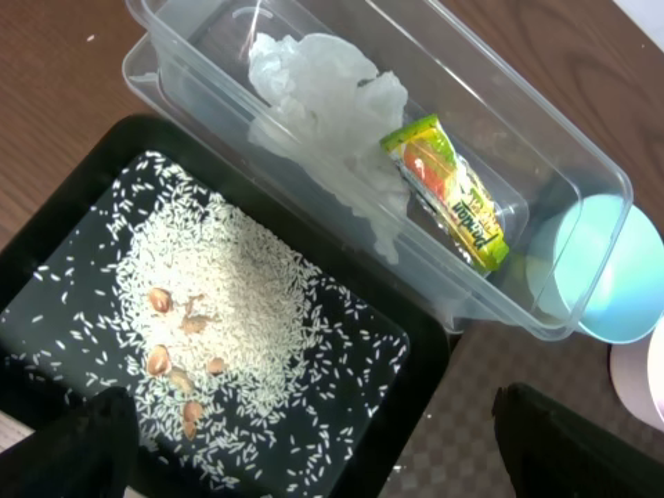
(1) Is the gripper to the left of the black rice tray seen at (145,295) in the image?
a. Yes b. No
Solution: b
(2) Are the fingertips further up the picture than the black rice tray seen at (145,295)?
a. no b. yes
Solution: a
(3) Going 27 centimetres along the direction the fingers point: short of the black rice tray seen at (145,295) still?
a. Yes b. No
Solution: b
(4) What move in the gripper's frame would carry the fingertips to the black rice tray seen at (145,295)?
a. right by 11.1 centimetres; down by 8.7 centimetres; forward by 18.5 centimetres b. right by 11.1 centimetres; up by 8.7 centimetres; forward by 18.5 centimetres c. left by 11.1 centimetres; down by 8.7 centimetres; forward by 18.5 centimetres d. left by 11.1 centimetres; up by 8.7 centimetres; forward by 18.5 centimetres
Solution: c
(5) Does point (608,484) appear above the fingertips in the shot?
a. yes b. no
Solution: b
